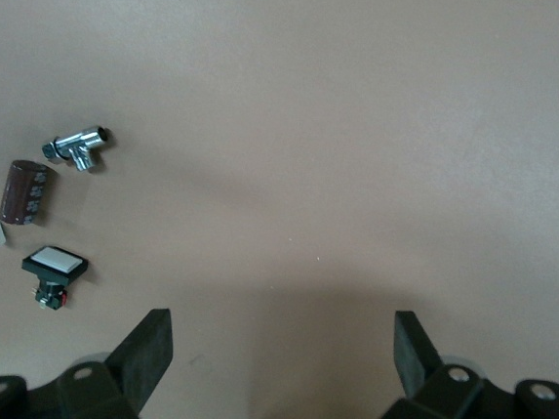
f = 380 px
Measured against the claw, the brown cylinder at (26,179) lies left.
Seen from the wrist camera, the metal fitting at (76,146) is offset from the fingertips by 214 mm to the left.
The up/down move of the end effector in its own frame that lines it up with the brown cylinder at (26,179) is 54 mm up.
